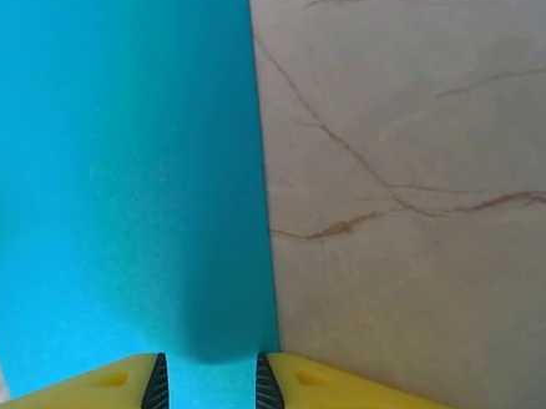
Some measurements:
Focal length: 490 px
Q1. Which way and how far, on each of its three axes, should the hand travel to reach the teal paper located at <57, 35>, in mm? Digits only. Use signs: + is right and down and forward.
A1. (-25, -60, 15)

